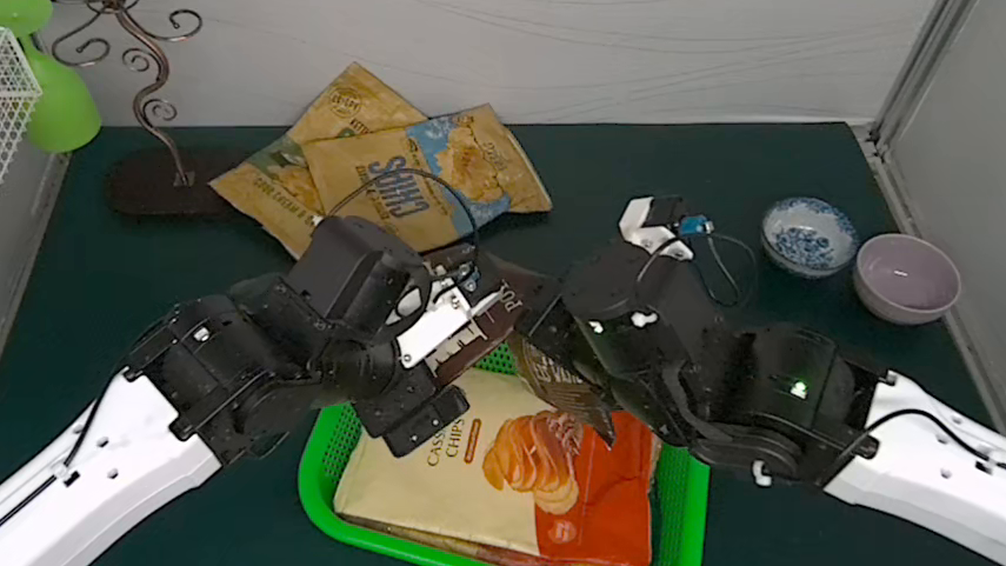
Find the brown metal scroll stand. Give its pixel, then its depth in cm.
(153, 188), 115.0 cm
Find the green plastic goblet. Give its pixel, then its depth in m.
(67, 118), 0.977 m
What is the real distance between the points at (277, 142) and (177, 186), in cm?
14.8
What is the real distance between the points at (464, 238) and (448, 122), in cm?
19.3
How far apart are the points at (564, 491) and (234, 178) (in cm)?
59.7
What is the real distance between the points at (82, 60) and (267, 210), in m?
0.33
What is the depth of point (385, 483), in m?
0.84
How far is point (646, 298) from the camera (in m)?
0.46
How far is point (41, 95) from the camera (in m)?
0.82
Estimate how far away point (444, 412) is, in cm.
63.2
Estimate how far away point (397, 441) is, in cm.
64.4
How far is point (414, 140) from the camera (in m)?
1.21
